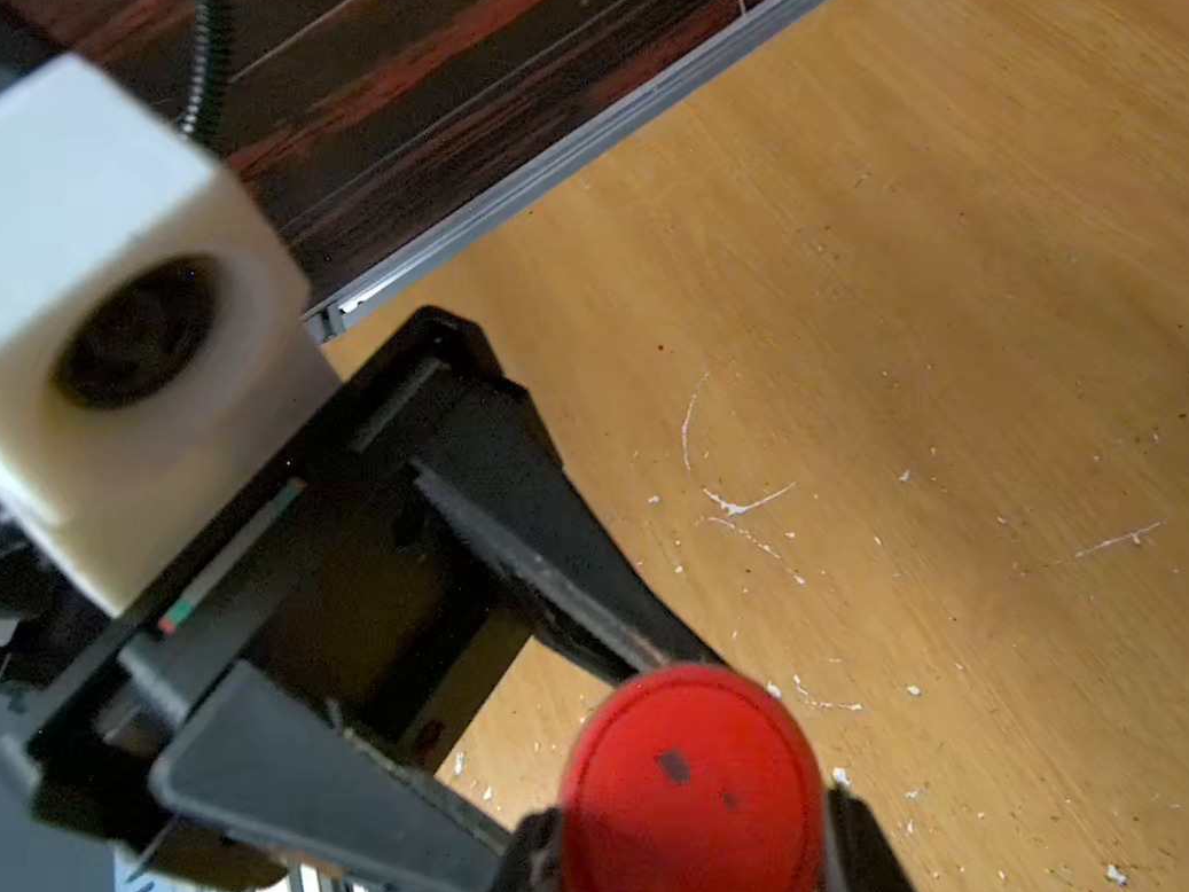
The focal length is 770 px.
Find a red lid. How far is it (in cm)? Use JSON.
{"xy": [695, 777], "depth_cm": 9.0}
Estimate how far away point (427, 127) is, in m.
0.668
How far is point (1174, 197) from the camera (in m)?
0.447
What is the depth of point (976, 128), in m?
0.517
